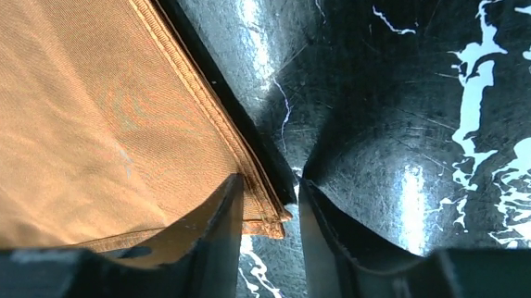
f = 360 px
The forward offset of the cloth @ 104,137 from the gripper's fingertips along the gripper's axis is 2.6 centimeters.
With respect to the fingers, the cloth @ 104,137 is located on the left.
